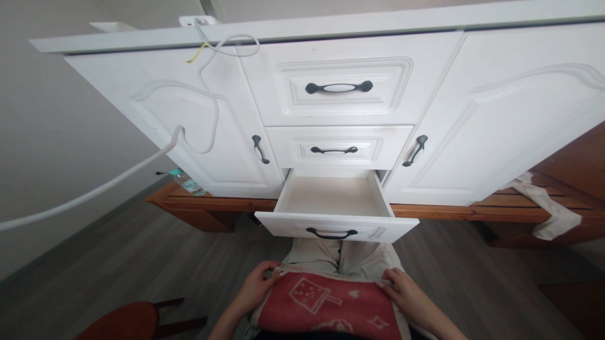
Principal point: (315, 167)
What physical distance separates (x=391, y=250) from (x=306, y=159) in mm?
538

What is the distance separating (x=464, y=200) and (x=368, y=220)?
1.959 ft

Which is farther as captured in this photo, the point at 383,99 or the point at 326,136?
the point at 326,136

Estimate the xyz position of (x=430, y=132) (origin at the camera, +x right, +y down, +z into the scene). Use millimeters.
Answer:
(304, -123, 387)

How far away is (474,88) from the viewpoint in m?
0.298

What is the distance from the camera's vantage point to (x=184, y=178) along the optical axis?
762mm

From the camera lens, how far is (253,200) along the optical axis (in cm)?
74.5

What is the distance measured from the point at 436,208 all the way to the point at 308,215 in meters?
0.659

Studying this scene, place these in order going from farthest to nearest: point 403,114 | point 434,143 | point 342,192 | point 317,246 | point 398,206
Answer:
1. point 398,206
2. point 342,192
3. point 317,246
4. point 434,143
5. point 403,114

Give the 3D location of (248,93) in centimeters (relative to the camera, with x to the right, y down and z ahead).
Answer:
(-15.3, -22.8, 33.8)

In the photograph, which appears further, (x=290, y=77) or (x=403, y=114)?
(x=403, y=114)

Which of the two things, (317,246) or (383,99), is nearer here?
(383,99)

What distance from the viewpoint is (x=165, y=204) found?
0.817m

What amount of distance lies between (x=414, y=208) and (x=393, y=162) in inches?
15.79

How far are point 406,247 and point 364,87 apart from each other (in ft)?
3.977

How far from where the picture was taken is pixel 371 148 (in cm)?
44.1

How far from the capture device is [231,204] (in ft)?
2.513

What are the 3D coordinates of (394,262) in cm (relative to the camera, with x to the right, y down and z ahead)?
(24.2, 38.5, 44.6)

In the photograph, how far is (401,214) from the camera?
68.2 centimetres

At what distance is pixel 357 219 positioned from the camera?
14.58 inches

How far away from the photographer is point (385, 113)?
35.0 centimetres

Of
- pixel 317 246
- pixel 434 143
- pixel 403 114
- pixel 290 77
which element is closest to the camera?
pixel 290 77

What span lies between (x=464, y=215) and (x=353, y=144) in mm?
738
